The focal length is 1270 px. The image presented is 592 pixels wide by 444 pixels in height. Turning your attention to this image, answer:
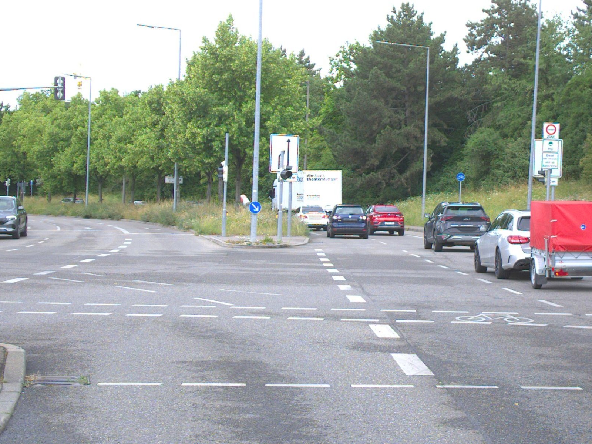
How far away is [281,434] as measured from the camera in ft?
27.0

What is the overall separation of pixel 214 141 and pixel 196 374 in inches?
1977

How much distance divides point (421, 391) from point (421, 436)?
6.14 feet

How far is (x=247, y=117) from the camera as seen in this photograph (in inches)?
2394

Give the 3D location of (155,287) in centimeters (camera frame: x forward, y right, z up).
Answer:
(2220, -246, -114)

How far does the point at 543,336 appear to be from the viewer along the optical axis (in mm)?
14442

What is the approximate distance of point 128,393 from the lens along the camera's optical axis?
9.88 meters

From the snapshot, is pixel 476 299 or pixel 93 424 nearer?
pixel 93 424

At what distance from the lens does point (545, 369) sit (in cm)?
1158

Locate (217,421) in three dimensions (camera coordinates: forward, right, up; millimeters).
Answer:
(8709, -539, -1363)

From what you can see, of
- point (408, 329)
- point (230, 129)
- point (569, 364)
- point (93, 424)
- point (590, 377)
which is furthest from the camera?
point (230, 129)

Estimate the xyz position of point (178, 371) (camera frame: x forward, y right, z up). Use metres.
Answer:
(11.12, -1.03, -1.30)

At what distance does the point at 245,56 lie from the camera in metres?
62.2

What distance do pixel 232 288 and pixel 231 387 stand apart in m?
12.2

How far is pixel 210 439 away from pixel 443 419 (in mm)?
1747

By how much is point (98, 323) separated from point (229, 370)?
4.44 m

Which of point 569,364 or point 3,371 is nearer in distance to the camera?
point 3,371

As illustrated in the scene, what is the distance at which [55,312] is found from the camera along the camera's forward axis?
661 inches

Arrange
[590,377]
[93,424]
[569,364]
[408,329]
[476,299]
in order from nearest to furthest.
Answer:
[93,424] < [590,377] < [569,364] < [408,329] < [476,299]

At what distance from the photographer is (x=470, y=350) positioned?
12.9 meters

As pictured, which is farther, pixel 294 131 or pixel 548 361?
pixel 294 131

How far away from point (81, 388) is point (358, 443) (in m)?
3.13

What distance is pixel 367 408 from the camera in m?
9.21
